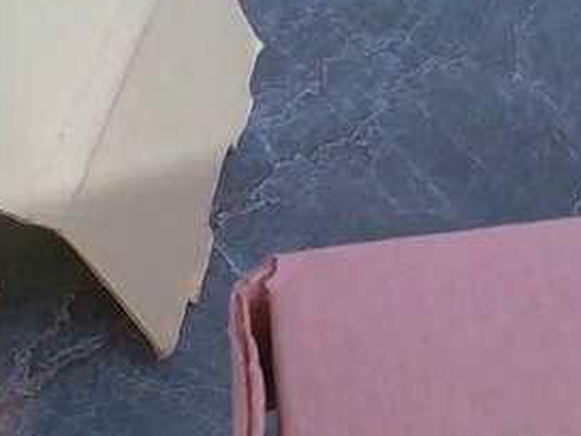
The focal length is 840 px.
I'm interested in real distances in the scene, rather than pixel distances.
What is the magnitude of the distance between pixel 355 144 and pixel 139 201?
8.4cm

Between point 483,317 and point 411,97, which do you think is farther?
point 411,97

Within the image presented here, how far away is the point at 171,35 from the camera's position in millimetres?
176

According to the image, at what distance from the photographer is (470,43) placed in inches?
11.11

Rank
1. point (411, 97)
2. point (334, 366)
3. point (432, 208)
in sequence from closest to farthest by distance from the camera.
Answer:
point (334, 366) → point (432, 208) → point (411, 97)

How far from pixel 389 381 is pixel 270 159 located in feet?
0.502

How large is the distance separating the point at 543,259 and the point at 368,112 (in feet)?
0.580

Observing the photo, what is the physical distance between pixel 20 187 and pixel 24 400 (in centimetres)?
3.8

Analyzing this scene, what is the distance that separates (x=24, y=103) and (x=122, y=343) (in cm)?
4.7

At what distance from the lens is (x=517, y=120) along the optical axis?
267mm

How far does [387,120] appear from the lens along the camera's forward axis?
0.236 m

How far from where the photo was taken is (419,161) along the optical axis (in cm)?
23.2

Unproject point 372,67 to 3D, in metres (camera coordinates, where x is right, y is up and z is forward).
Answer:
(0.024, 0.043, 0.248)

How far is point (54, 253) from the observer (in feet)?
0.532

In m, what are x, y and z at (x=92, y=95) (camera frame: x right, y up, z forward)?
(-0.035, 0.021, 0.150)

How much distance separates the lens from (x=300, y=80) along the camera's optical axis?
0.229m

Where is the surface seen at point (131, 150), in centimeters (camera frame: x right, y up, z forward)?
(-2.9, 1.2, 15.4)

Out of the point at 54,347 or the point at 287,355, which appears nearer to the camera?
the point at 287,355

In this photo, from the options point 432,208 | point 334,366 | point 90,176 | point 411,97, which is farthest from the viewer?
point 411,97

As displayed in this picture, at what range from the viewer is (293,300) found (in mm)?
60

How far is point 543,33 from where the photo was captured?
311mm

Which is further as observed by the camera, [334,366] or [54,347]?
[54,347]

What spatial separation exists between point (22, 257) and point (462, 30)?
7.09 inches
